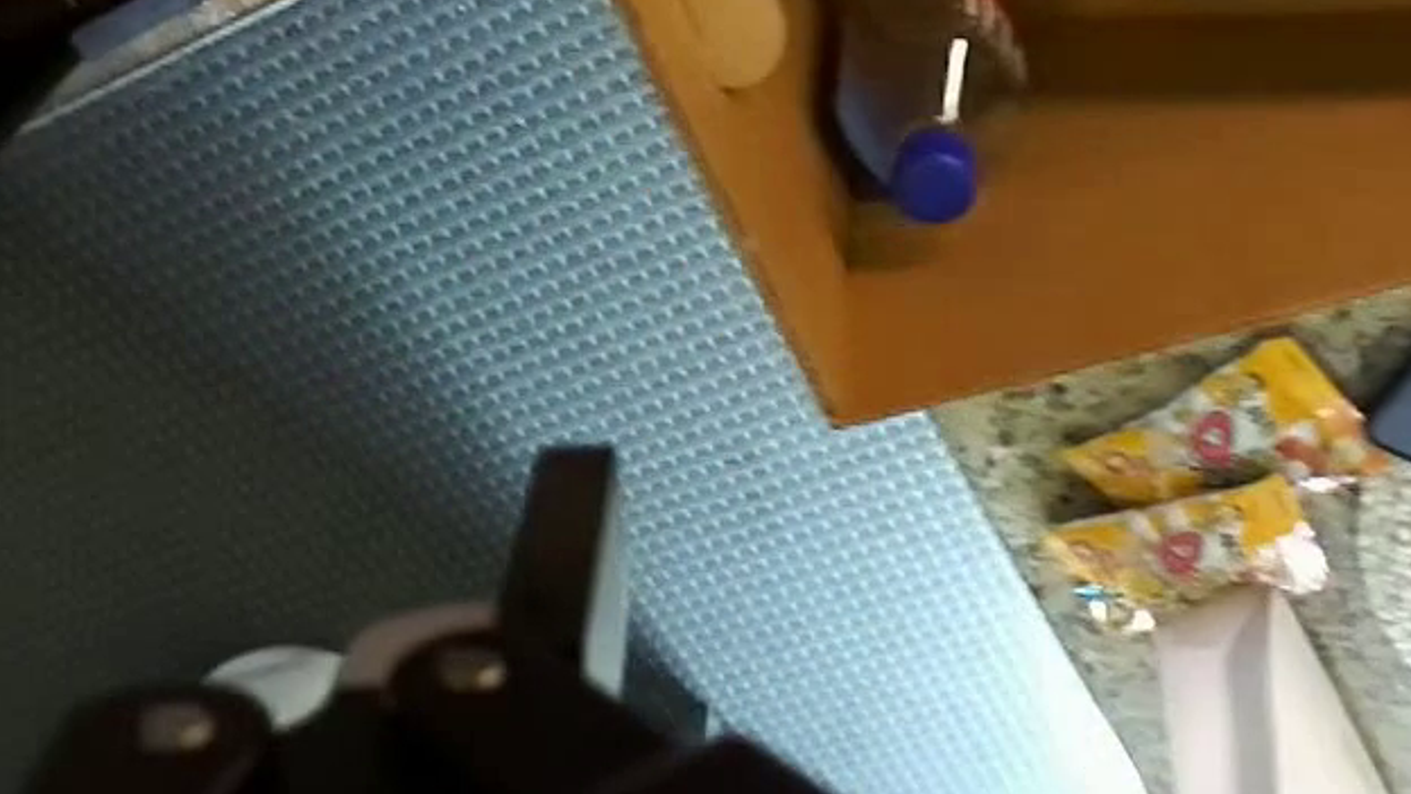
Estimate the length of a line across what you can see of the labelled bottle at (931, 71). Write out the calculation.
Physical size ≈ 7.1 cm
Edges: (840, 60), (1026, 83)
Size in pixels = sqrt((1026 - 840)^2 + (83 - 60)^2) = 187 px
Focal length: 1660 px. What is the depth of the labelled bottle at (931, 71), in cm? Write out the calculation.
Depth = focal length * physical size / size in pixels = 1660 * 7.1 / 187 = 63.0 cm
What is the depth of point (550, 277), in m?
1.863
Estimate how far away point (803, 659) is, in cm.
217.6
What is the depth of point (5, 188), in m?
1.835
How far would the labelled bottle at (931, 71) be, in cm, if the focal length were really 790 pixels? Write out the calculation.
Depth = focal length * physical size / size in pixels = 790 * 7.1 / 187 = 30.0 cm
